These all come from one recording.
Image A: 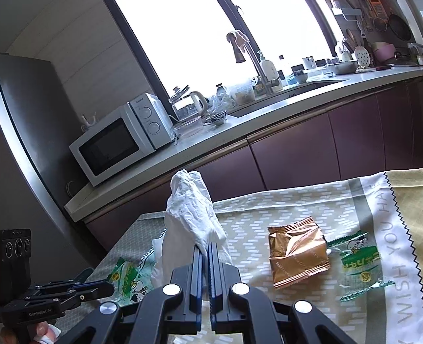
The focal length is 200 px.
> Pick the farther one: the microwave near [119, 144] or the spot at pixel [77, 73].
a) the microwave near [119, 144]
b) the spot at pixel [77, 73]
b
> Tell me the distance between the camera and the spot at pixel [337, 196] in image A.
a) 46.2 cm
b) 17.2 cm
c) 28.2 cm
c
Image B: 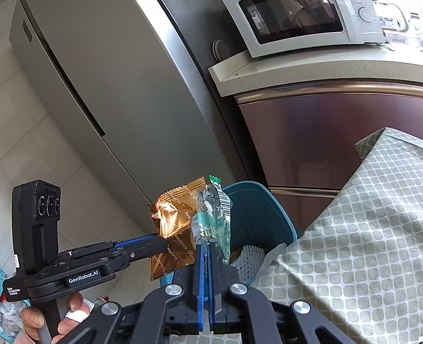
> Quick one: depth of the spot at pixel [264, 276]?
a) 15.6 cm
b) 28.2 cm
a
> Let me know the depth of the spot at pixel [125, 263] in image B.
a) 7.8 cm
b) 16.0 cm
b
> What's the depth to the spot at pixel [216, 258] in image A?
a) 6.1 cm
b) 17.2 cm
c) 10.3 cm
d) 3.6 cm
c
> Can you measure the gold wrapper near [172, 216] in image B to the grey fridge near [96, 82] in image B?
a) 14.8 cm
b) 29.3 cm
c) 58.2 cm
c
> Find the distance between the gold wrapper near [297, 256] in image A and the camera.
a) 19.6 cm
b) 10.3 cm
a
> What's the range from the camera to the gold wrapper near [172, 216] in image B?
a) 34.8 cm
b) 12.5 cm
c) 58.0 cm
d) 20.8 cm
d
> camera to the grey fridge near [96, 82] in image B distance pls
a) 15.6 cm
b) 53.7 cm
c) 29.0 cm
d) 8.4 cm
b
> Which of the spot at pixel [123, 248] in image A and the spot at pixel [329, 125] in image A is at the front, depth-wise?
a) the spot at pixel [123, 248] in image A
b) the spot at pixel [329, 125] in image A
a
